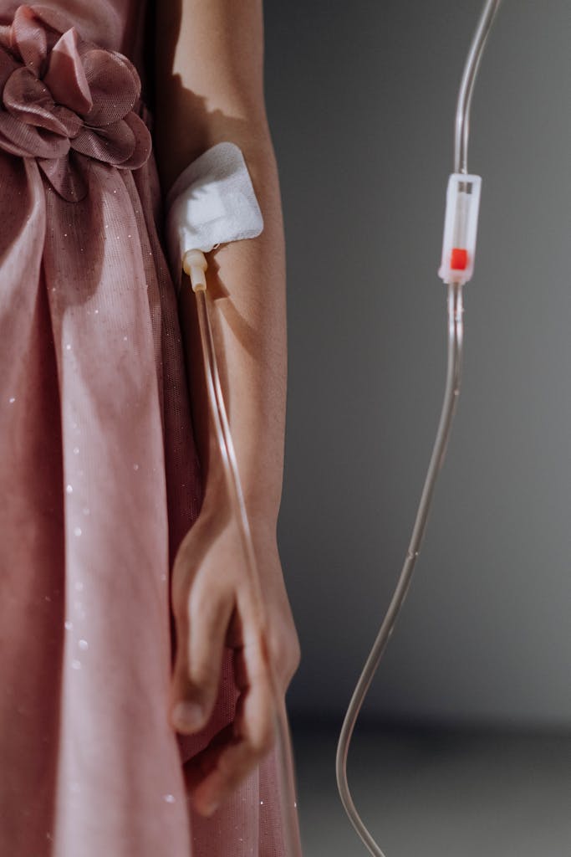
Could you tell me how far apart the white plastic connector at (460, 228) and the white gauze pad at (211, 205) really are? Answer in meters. Just about 0.111 meters.
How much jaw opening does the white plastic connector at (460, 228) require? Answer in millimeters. My estimate is 14 millimeters.
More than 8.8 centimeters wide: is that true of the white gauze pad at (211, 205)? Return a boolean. False
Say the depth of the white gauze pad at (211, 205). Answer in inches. About 22.0 inches.
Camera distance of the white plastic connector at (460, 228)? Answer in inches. The camera is 20.8 inches from the white plastic connector at (460, 228).
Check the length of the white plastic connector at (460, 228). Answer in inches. It's about 1.8 inches long.
